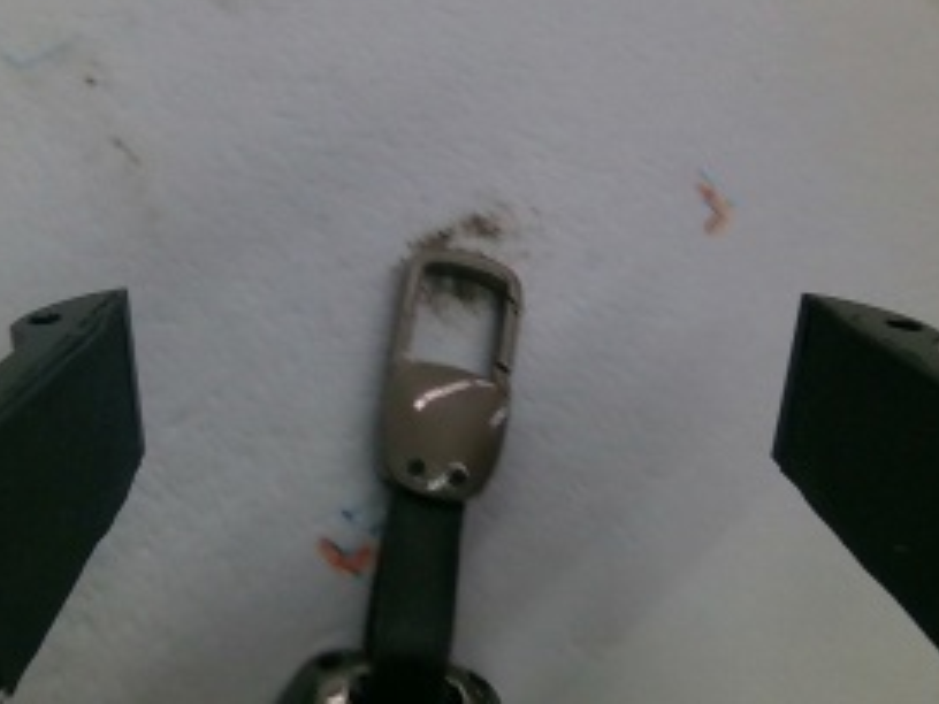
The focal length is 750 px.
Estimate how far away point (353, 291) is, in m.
0.13
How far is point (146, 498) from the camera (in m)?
0.12
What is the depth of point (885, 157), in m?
0.16
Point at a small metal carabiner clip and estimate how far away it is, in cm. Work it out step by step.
Position in the image: (447, 402)
Endpoints: (392, 367), (508, 383)
Span in pixels = √((508 − 392)² + (383 − 367)²) = 117 px
True span ≈ 2.1 cm
Distance from the camera = focal length × true span ÷ span in pixels = 750 × 2.1 ÷ 117 = 13.5 cm
